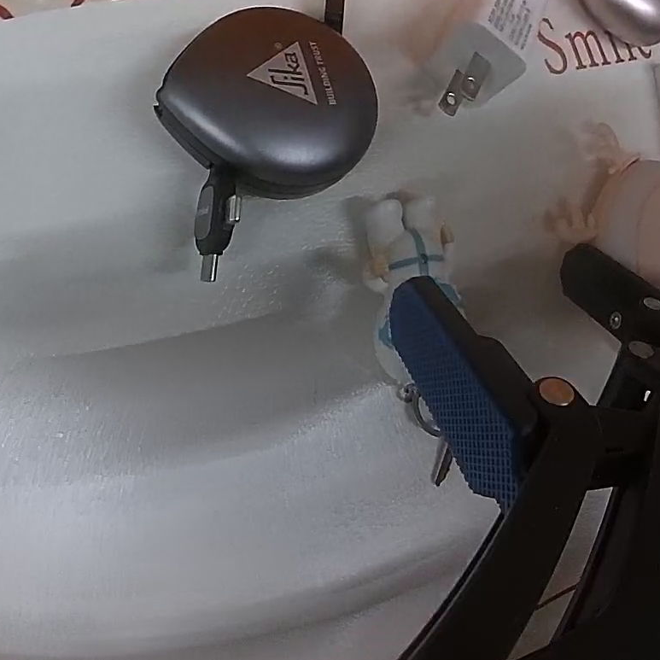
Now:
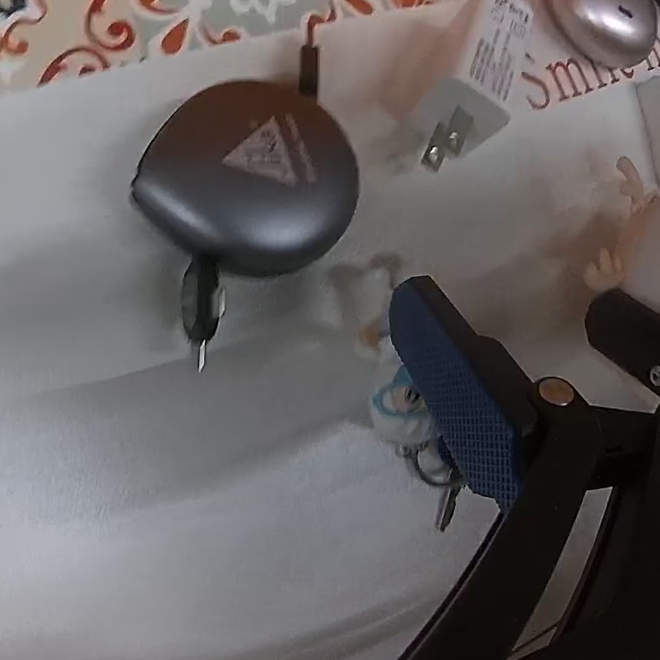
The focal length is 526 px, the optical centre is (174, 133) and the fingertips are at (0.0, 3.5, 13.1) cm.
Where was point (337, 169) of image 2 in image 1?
[357, 95]
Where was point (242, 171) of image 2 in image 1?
[265, 86]
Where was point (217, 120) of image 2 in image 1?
[243, 40]
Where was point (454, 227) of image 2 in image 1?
[467, 173]
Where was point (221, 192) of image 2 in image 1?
[243, 107]
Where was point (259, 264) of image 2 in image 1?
[276, 178]
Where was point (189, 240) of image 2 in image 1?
[209, 149]
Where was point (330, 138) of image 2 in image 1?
[351, 67]
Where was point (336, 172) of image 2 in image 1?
[356, 97]
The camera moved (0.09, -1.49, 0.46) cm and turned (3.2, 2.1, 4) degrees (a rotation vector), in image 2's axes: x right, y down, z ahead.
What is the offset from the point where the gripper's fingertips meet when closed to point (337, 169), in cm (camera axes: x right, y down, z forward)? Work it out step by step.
Same point in image 1: (357, 95)
Lens distortion: small
Corrected for the turn = (357, 95) rotated by (-3.2, -2.1, -4) degrees = (333, 113)
Parallax in y = 113 - 169 = -56 px
Pixels from centre = 113 - 133 = -20 px
Depth = (focal length * move down - pixels from centre * move ahead) / parallax = (526 * (-1.49) - (-20) * 0.46) / (-56) = (-783.74 - (-9.2)) / (-56) = -774.54 / (-56) = 13.8 cm
Right of the camera = (x - centre x) * depth / focal length = (337 - 174) * 13.8 / 526 = 4.3 cm
Down from the camera = (y - centre y) * depth / focal length = (169 - 133) * 13.8 / 526 = 0.9 cm
From the fingertips = (right, down, depth) - fingertips = (4.3, 0.9, 13.8) - (0.0, 3.5, 13.1) = (4.3, -2.6, 0.7) cm
Between the fingers? no
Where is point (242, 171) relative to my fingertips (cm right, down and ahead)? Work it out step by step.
Same point in image 1: (265, 86)
Lens distortion: small
Corrected for the turn = (265, 86) rotated by (-3.2, -2.1, -4) degrees = (243, 110)
Parallax in y = 110 - 171 = -61 px
Pixels from centre = 110 - 133 = -23 px
Depth = (focal length * move down - pixels from centre * move ahead) / parallax = (526 * (-1.49) - (-23) * 0.46) / (-61) = (-783.74 - (-10.58)) / (-61) = -773.16 / (-61) = 12.7 cm
Right of the camera = (x - centre x) * depth / focal length = (242 - 174) * 12.7 / 526 = 1.6 cm
Down from the camera = (y - centre y) * depth / focal length = (171 - 133) * 12.7 / 526 = 0.9 cm
From the fingertips = (right, down, depth) - fingertips = (1.6, 0.9, 12.7) - (0.0, 3.5, 13.1) = (1.6, -2.6, -0.4) cm
Between the fingers? no
